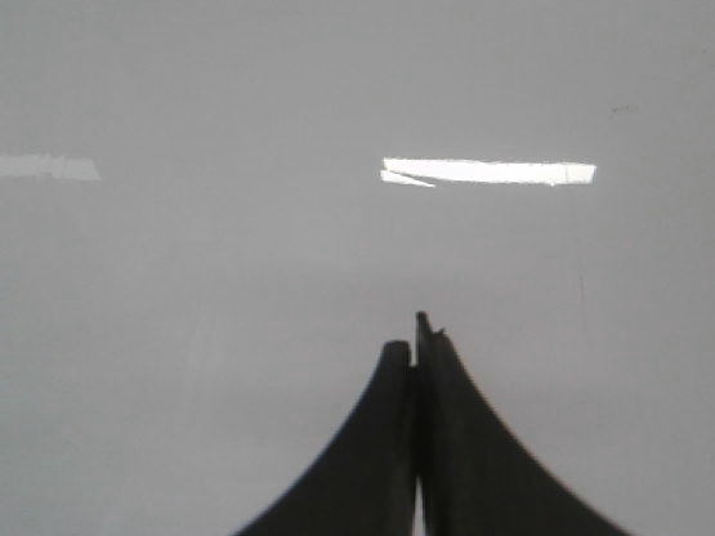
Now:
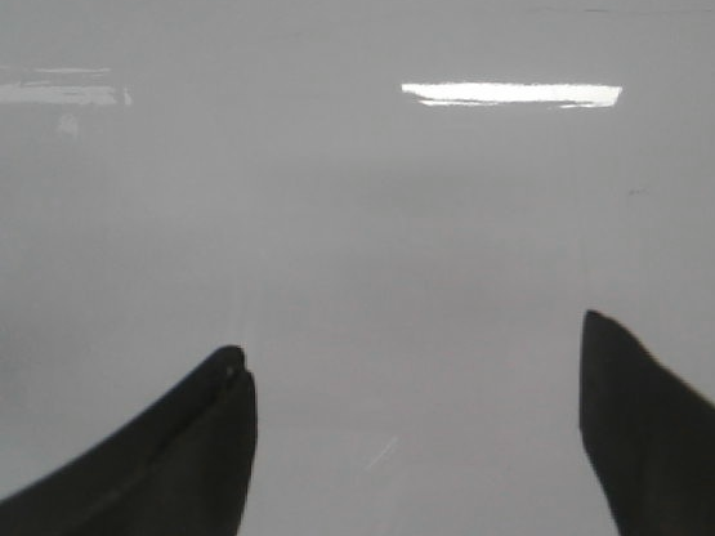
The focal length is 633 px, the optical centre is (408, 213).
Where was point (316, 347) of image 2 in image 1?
[276, 285]
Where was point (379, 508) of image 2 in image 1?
hidden
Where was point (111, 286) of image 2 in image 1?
[51, 220]
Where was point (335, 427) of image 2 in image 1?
[295, 377]
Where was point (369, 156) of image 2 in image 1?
[338, 75]
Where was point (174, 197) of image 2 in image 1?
[127, 121]
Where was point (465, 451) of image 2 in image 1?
hidden
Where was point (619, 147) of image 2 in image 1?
[599, 62]
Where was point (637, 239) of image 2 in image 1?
[621, 158]
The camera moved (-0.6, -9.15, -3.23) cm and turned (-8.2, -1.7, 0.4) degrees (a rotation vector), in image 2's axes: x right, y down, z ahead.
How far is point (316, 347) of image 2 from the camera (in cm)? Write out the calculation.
In image 1: (276, 285)
Lens distortion: small
Without the rotation = (276, 285) rotated by (8.2, 1.7, -0.4) degrees = (296, 195)
Disparity in y = 195 - 347 = -152 px
Pixels from centre = 195 - 213 = -18 px
Depth = (focal length * move down - pixels from centre * move ahead) / disparity = (633 * (-9.15) - (-18) * (-3.23)) / (-152) = (-5791.95 - 58.14) / (-152) = -5850.09 / (-152) = 38.5 cm
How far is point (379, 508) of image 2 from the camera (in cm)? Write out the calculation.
In image 1: hidden, so can't triangulate
Estimated depth ≈ 39.6 cm
